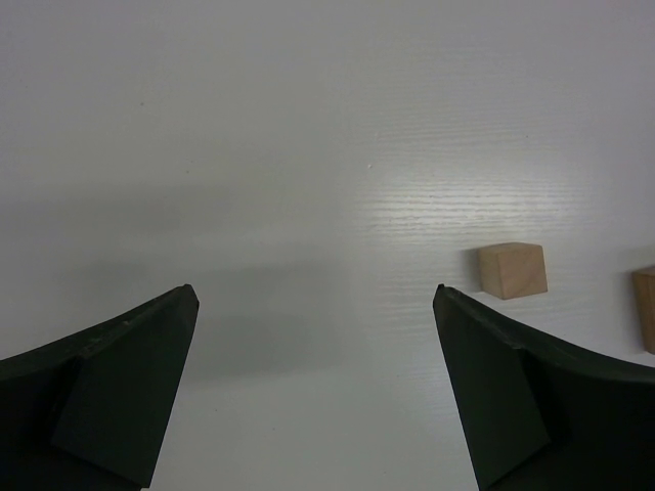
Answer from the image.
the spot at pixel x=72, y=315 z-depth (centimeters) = 25.8
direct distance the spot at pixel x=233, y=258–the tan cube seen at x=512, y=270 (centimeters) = 17.4
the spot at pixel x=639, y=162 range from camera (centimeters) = 27.1
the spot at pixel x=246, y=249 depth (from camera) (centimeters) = 26.1
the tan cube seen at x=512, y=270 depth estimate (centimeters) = 24.2
